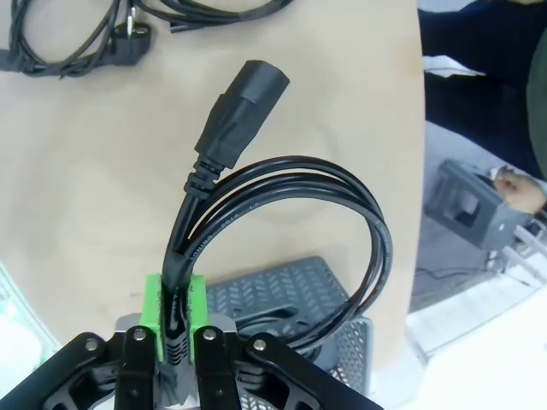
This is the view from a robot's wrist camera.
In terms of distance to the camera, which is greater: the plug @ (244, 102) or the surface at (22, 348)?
surface at (22, 348)
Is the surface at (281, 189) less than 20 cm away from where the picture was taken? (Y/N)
Y.
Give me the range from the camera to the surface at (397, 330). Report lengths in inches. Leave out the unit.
20.2
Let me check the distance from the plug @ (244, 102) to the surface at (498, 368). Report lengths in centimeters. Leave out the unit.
129.0
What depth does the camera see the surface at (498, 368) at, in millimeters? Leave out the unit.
833
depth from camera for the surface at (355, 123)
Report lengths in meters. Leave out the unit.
0.320
